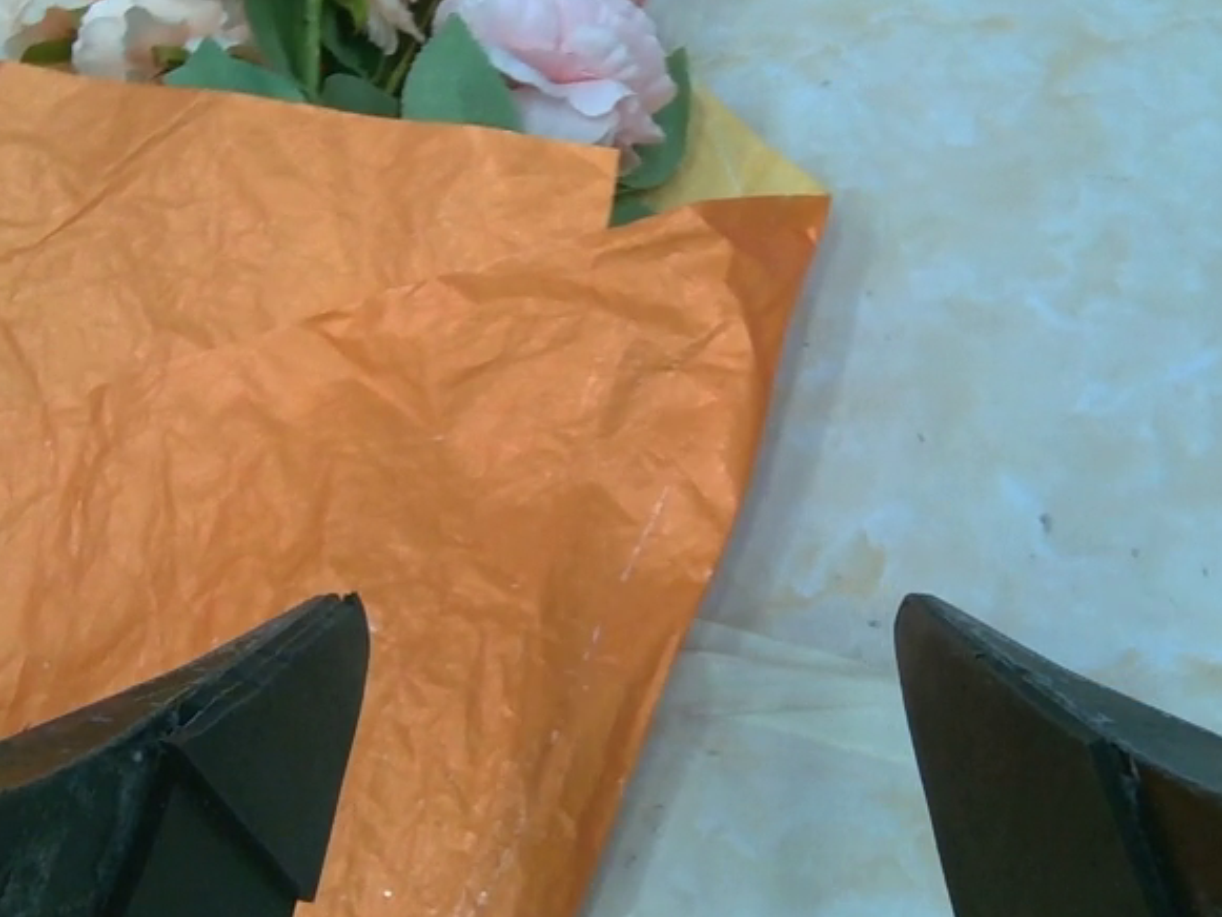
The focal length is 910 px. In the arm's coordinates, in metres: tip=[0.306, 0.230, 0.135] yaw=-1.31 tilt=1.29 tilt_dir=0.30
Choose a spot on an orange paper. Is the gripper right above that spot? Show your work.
Orange paper: pixel (446, 440)
Spot straight below the gripper: (680, 733)
Error right in the picture ≈ -0.062 m
Error up in the picture ≈ 0.077 m
Picture right, in the arm's axes = (cos(yaw), sin(yaw)) = (cos(-1.31), sin(-1.31)) = (0.258, -0.966)
Picture up, in the arm's axes = (-sin(yaw), cos(yaw)) = (0.966, 0.258)
Move = error right × picture right + error up × picture up = -0.062 × (0.258, -0.966) + 0.077 × (0.966, 0.258) = (0.058, 0.080) m
Target = tip + move = (0.306, 0.230) + (0.058, 0.080) = (0.364, 0.310) m
Distance to move = √(0.058² + 0.080²) = 0.099 m
Lined up (within 0.02 m)? 0.099 ≥ 0.02, so no
